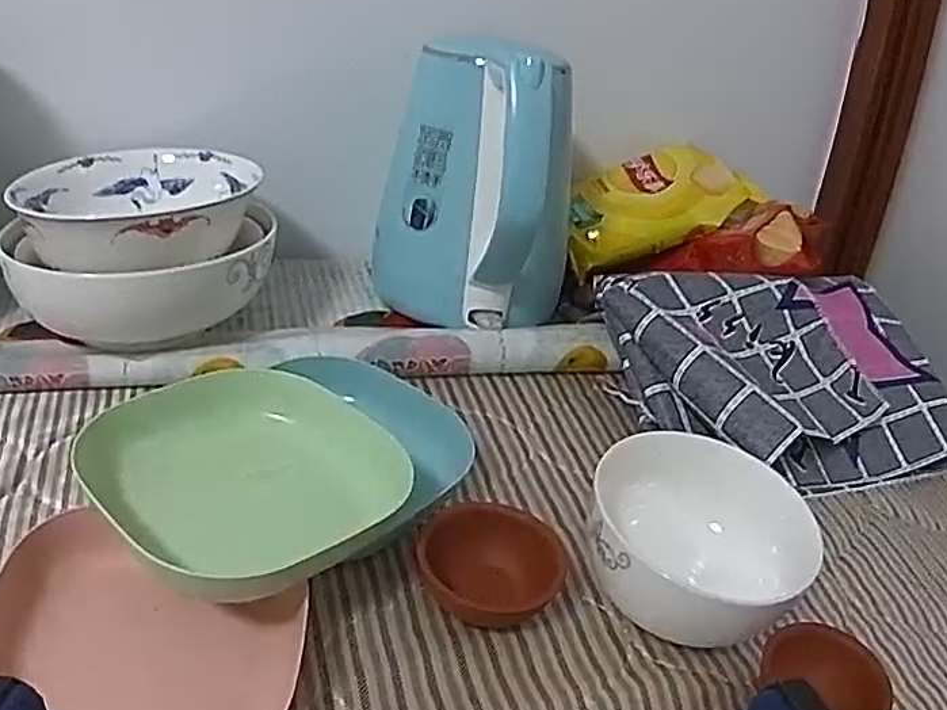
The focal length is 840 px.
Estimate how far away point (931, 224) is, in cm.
67.0
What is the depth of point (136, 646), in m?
0.350
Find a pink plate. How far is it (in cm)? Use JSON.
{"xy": [152, 682], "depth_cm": 33.8}
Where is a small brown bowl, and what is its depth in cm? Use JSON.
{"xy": [491, 560], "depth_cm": 41.2}
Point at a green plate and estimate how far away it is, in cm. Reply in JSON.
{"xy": [243, 480], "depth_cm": 40.8}
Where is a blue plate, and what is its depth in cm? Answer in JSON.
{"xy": [408, 407], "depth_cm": 48.7}
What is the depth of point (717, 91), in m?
0.685
